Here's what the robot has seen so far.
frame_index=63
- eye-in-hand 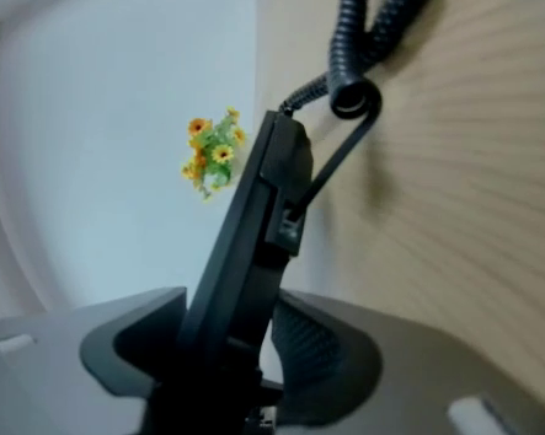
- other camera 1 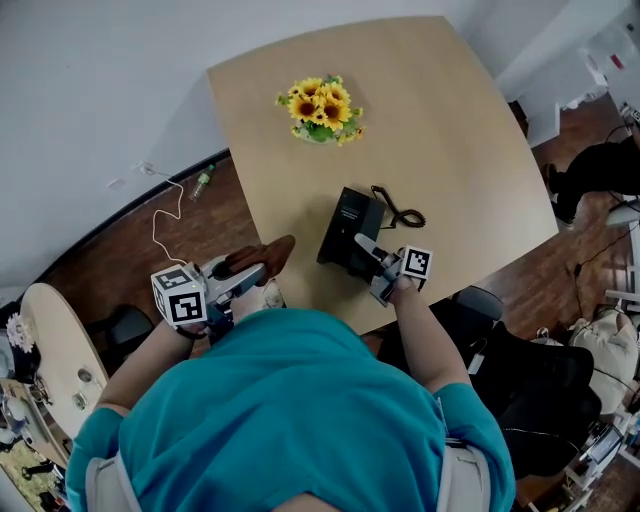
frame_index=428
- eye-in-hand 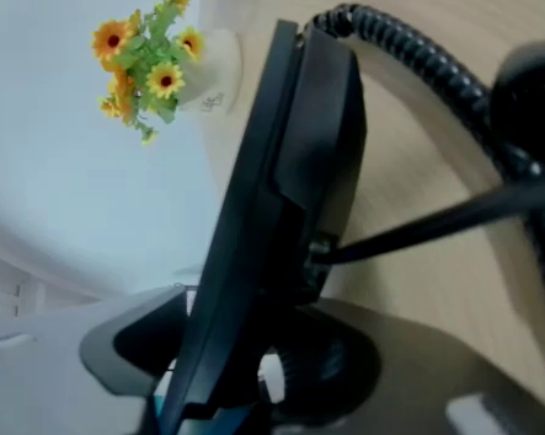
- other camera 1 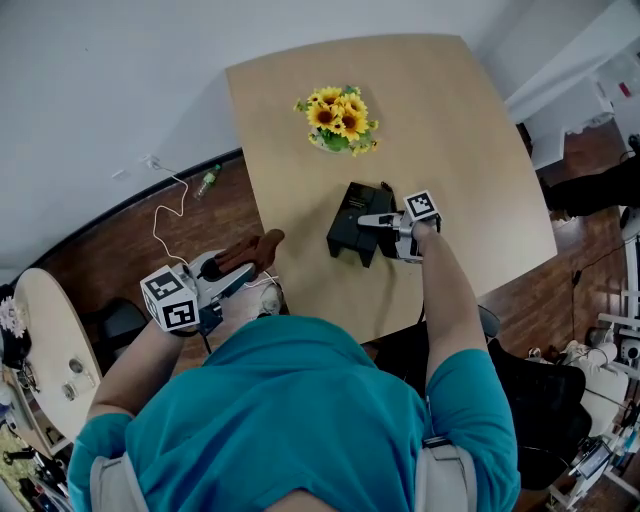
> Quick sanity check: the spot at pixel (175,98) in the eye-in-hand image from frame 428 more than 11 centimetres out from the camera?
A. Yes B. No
A
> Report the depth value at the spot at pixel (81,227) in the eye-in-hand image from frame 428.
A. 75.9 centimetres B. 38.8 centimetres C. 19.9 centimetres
A
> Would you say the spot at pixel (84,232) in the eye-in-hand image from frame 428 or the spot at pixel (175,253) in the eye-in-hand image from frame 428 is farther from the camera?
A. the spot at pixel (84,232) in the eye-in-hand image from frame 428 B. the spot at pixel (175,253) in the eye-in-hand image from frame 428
B
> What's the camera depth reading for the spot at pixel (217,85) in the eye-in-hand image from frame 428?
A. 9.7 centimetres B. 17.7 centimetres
B
